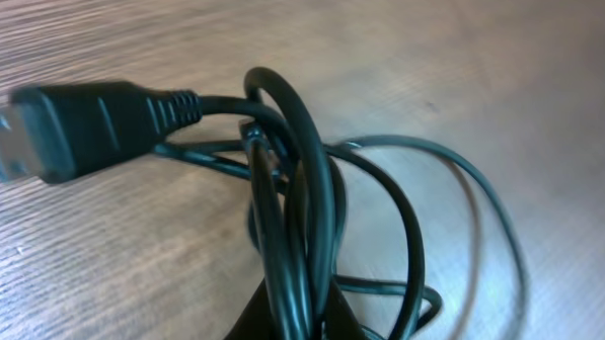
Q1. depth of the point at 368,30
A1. 20.6 cm

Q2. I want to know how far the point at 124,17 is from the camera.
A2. 15.5 cm

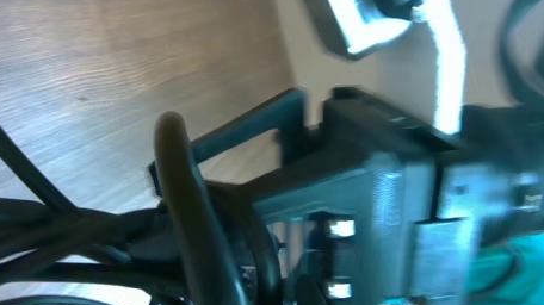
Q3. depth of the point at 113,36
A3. 38.2 cm

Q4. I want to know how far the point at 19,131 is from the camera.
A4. 28.9 cm

